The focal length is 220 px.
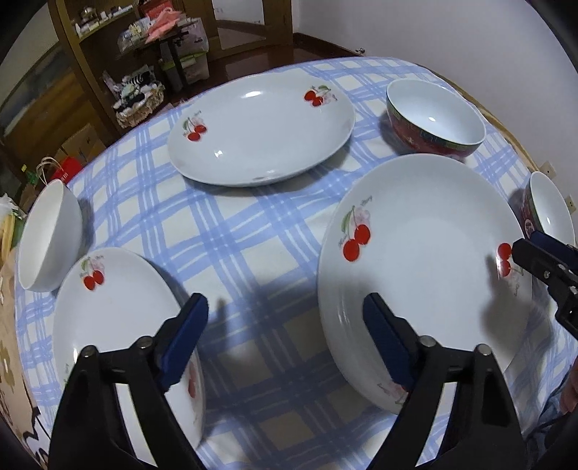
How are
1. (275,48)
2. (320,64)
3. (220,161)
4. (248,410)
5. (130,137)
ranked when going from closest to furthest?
1. (248,410)
2. (220,161)
3. (130,137)
4. (320,64)
5. (275,48)

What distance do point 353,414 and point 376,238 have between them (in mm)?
124

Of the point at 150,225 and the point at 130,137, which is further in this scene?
the point at 130,137

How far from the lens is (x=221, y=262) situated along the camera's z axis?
5.77 inches

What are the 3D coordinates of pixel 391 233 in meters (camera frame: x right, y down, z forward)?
(0.076, -0.002, 0.149)

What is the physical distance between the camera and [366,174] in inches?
5.47

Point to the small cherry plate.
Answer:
[119, 318]

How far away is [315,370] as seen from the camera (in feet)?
0.396

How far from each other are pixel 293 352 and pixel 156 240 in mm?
131

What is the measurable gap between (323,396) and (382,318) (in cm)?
7.5

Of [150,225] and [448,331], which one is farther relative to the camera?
[150,225]

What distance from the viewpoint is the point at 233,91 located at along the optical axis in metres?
0.230

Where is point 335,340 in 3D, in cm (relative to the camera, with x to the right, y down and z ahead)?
(2.7, 5.8, 11.1)

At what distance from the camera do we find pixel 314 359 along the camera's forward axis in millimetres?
124

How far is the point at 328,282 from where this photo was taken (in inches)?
4.92

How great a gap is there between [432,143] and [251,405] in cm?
23.8

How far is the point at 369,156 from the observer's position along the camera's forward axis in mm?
188

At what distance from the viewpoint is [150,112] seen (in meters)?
0.795
